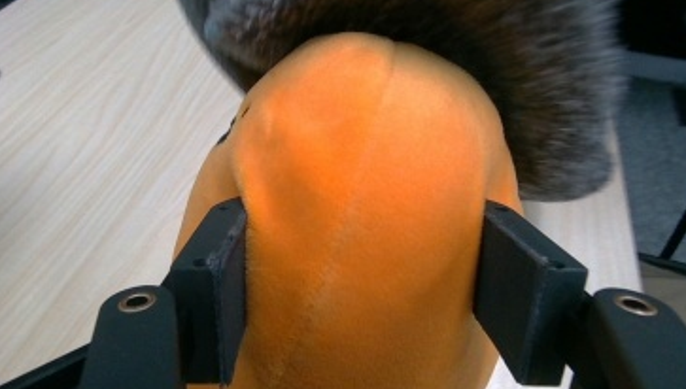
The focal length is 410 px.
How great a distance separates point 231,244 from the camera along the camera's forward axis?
0.236 ft

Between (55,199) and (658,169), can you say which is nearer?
(55,199)

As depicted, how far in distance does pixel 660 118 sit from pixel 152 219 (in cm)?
144.7

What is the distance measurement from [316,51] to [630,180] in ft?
4.109

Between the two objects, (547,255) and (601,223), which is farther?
(601,223)

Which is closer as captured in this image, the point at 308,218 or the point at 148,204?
the point at 308,218

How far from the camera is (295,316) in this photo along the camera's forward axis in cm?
7.8

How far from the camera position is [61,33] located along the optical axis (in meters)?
0.396

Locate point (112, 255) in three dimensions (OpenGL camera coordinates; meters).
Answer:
(-0.133, -0.035, -0.229)

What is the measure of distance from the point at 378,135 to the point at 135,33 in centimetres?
39.8

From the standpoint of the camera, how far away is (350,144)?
3.11 inches

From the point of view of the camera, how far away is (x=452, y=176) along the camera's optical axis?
3.23 inches

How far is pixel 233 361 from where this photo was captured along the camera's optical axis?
73 millimetres

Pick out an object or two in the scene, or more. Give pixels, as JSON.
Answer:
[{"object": "grey cloth", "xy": [450, 38]}]

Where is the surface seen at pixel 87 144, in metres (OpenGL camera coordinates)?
(-0.187, 0.037, -0.289)

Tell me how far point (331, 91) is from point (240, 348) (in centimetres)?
5.5

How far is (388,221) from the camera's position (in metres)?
0.078

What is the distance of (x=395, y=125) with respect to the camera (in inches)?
3.14
